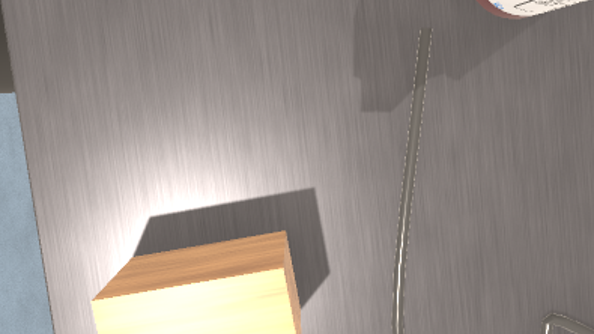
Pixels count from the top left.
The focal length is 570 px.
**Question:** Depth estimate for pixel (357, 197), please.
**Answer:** around 323 millimeters

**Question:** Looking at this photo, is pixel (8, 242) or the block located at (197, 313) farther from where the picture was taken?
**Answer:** pixel (8, 242)

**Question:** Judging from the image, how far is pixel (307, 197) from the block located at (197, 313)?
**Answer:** around 93 millimeters

